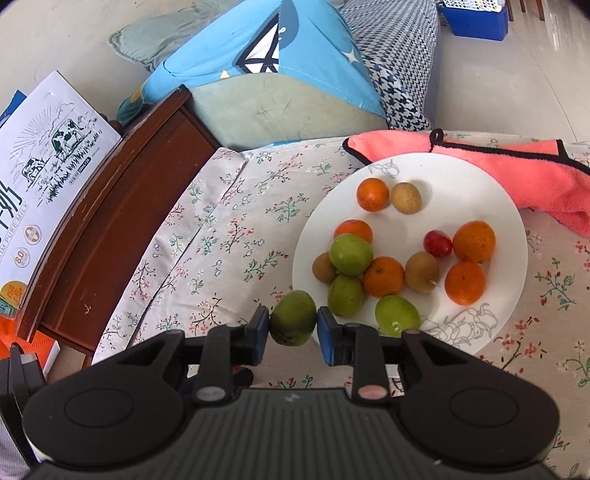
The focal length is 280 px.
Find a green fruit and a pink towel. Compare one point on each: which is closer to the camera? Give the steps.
Green fruit: at (294, 318), depth ≈ 13.4 cm
Pink towel: at (516, 174), depth ≈ 15.7 cm
Compare the depths: 13.4 < 15.7
Closer to the camera: green fruit
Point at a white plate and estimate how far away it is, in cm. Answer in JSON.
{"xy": [490, 185], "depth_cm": 17.9}
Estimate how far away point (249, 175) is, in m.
0.430
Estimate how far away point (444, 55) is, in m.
0.934
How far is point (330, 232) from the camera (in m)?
0.259
